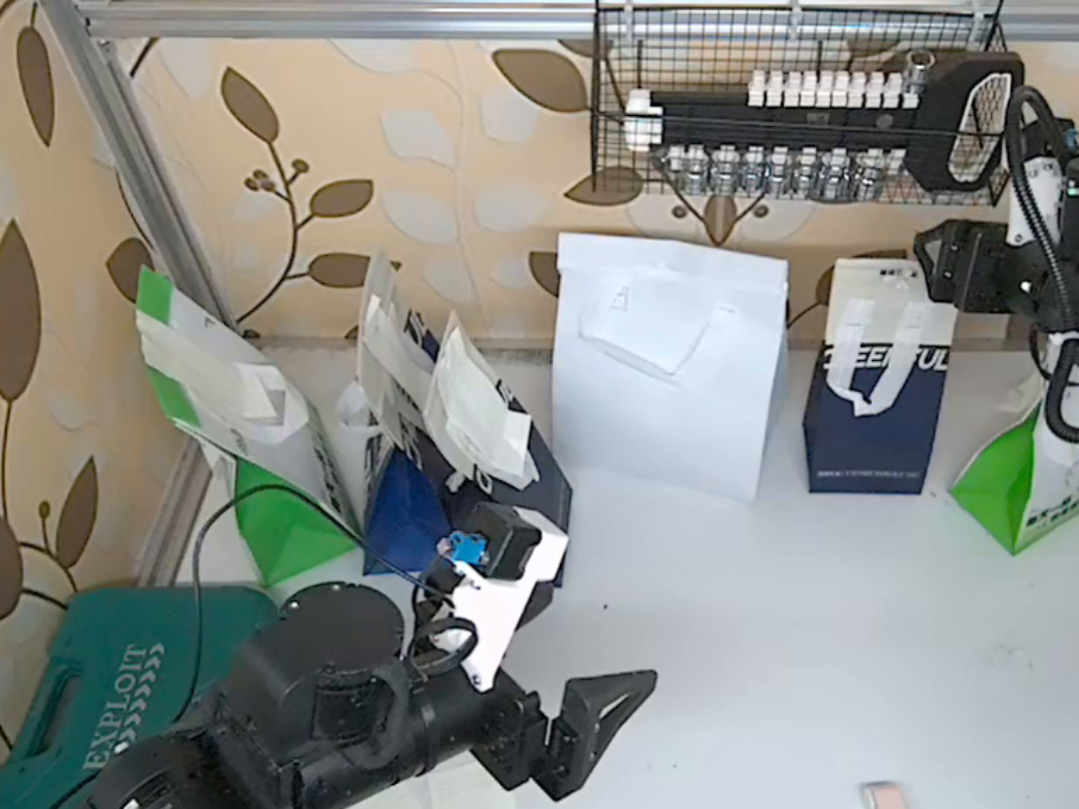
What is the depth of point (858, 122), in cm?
84.7
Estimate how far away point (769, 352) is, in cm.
100.3
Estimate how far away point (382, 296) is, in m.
0.942
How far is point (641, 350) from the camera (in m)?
1.032
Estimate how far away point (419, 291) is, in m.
1.203
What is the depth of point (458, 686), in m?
0.538
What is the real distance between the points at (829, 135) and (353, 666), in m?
0.621
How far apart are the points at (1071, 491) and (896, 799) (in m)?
0.361
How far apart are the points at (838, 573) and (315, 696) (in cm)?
70.8
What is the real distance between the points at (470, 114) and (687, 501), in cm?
45.1
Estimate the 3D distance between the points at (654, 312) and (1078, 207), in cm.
43.6
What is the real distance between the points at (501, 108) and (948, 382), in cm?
51.6
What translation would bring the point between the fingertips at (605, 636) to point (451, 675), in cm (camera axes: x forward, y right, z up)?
-9.1, -7.6, -0.4
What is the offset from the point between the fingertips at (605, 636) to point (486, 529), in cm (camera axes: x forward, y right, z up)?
-11.0, -5.5, 7.4
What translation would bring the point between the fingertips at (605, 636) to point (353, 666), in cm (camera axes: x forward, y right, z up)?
-18.9, -9.9, 2.1
